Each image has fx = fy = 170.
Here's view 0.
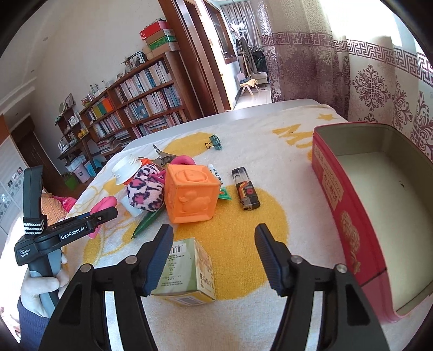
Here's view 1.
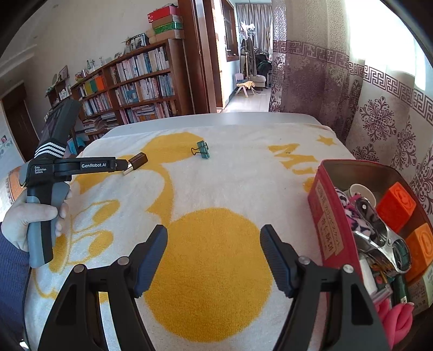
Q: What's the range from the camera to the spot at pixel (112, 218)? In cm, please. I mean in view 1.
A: 21.4
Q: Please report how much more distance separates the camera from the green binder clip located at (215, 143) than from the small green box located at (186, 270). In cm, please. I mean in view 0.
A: 22.4
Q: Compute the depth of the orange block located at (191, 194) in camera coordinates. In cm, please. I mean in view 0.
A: 17.8
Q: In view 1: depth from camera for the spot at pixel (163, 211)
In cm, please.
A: 21.8
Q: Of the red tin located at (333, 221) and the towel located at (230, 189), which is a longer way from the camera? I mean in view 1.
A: towel
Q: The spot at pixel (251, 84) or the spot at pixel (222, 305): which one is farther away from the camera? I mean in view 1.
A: spot at pixel (251, 84)
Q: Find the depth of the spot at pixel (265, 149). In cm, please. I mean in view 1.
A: 30.8
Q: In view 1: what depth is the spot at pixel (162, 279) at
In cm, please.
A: 14.5
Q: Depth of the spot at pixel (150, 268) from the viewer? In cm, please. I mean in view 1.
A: 7.8
